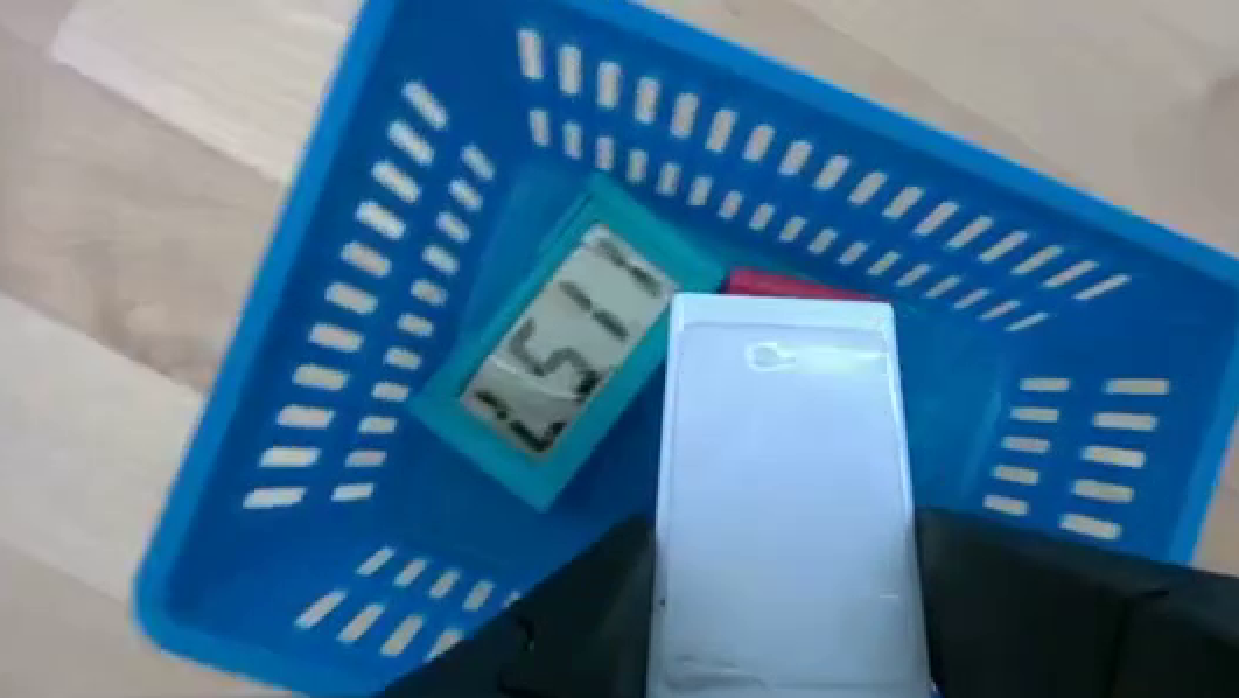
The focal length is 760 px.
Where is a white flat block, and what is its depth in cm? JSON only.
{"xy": [787, 468], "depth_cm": 10.4}
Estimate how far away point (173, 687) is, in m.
0.161
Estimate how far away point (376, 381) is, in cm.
14.4
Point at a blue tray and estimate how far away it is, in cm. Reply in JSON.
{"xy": [281, 468], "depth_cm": 12.4}
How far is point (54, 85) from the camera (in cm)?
15.8
